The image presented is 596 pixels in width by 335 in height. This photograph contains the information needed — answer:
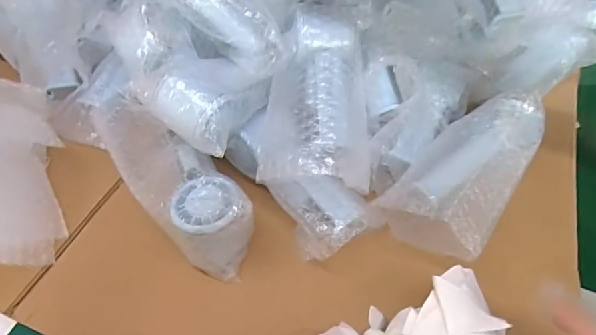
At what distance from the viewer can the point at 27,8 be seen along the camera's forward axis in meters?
0.460

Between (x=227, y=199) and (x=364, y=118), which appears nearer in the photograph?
(x=227, y=199)

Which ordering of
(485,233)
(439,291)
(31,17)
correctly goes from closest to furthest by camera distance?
(439,291) < (485,233) < (31,17)

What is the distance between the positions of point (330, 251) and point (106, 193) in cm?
23.5

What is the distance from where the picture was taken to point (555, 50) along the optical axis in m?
0.496

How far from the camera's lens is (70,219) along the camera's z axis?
1.299 feet

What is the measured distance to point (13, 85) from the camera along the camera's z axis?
0.403m

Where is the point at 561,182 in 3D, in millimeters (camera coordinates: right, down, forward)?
(279, 16, 448)

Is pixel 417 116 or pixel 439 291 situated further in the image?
pixel 417 116

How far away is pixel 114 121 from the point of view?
1.328 feet

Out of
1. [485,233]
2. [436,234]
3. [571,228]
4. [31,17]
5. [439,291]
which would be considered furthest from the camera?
[31,17]

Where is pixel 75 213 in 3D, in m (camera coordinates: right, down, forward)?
(-0.211, 0.044, 0.400)

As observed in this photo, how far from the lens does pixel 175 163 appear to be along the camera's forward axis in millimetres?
383

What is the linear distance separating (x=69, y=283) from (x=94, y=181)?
0.338ft

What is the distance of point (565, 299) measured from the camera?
0.361 meters

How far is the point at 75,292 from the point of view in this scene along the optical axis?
37.1 cm

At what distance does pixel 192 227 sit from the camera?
32.9cm

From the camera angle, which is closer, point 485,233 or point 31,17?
point 485,233

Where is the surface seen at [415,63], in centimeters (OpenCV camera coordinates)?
(12.3, -10.9, 44.4)

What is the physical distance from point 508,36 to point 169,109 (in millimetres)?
402

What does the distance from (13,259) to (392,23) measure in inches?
16.24

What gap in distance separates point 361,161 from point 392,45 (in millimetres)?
138

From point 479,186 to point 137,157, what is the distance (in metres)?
0.296
